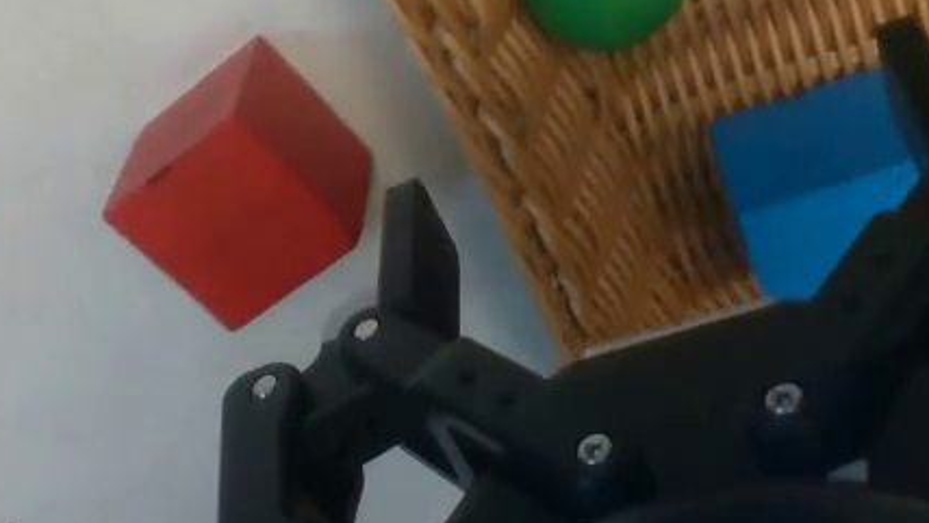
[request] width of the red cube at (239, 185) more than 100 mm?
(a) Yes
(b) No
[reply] b
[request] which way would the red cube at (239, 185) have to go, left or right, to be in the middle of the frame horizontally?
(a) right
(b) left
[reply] a
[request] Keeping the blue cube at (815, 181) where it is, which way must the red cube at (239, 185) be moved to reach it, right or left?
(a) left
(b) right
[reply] b
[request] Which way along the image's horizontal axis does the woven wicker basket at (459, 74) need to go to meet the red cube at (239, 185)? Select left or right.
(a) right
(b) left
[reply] b
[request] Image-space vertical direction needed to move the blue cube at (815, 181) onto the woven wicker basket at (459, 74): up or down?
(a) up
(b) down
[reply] a
